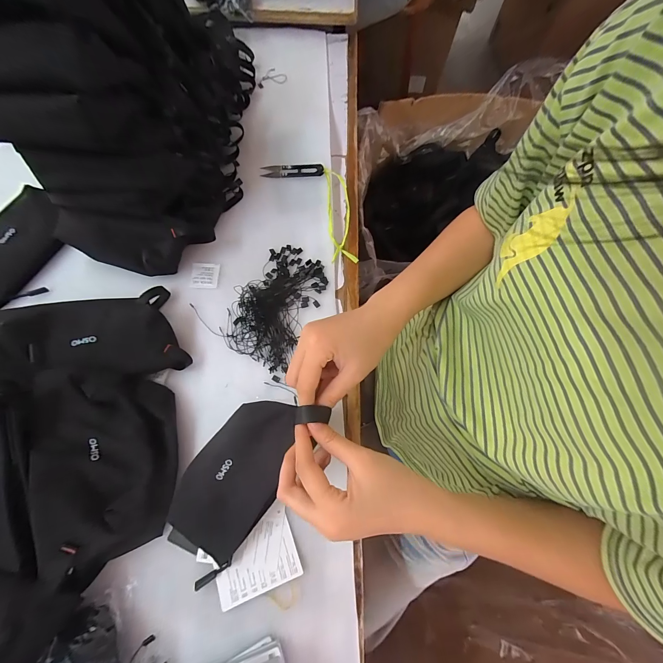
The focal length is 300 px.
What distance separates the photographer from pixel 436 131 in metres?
0.913

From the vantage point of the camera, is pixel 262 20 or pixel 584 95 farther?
pixel 262 20

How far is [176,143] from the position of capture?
0.370m

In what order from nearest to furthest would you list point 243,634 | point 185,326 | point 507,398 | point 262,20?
point 507,398 < point 243,634 < point 185,326 < point 262,20

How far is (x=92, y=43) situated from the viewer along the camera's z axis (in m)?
0.273

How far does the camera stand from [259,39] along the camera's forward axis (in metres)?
0.610

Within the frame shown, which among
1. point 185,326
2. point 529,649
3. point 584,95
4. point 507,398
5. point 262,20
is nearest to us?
point 584,95

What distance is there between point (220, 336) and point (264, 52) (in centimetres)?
59.8

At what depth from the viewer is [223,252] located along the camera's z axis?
1.508 ft

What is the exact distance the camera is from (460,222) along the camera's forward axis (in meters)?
0.362

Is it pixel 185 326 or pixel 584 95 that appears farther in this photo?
pixel 185 326

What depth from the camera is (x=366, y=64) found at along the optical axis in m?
1.371

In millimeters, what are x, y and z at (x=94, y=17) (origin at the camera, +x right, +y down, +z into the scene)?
(-215, -286, 273)

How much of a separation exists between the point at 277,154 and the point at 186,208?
0.691ft

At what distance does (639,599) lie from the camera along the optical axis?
0.211 metres

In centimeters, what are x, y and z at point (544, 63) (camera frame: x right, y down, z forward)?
(55.0, -69.2, 77.7)

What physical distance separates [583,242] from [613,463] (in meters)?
0.137

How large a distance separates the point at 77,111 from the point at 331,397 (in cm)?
36.3

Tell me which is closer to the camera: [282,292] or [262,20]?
[282,292]

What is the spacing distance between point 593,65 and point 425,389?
0.284 metres

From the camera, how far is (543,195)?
0.738ft

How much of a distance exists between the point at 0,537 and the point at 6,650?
105 millimetres

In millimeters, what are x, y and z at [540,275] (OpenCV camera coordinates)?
(154, -41, 220)
